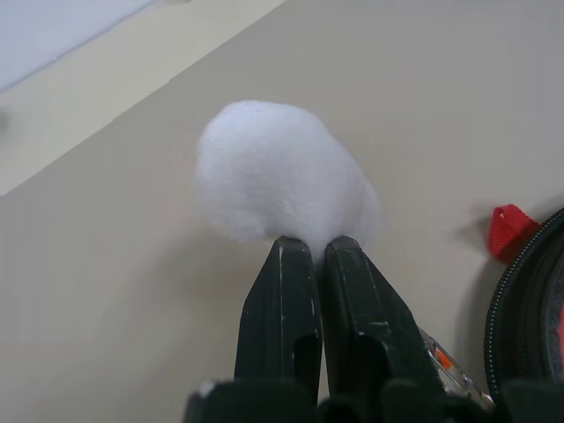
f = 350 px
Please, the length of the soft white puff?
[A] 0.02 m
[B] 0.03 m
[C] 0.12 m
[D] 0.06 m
[D]

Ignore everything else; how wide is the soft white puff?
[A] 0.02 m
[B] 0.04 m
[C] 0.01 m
[B]

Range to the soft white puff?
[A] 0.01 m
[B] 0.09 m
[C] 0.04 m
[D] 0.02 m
[B]

